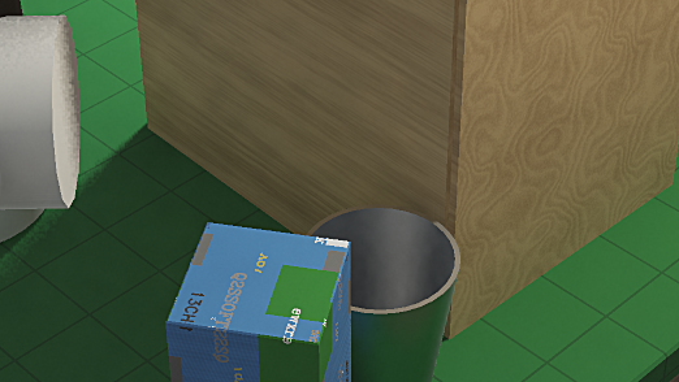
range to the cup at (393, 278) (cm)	98
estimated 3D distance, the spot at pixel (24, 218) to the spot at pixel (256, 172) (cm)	15
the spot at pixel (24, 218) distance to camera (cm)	108
